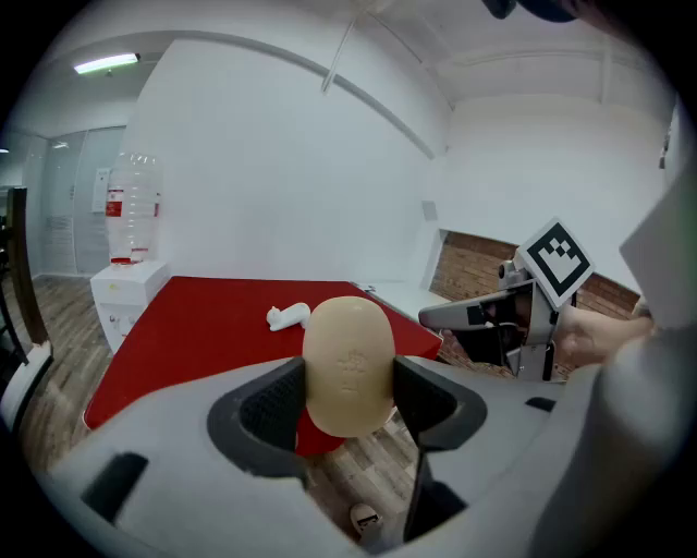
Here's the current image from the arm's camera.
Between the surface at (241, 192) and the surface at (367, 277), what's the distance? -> 1093mm.
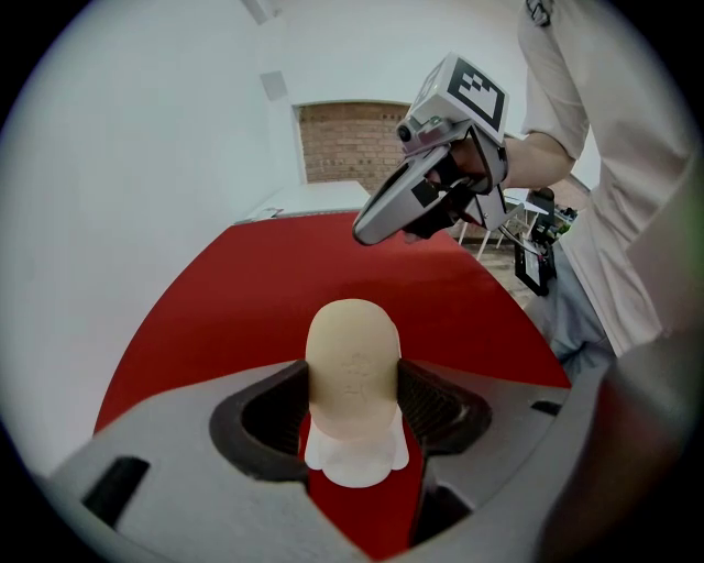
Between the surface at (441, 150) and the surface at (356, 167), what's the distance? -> 1634mm.
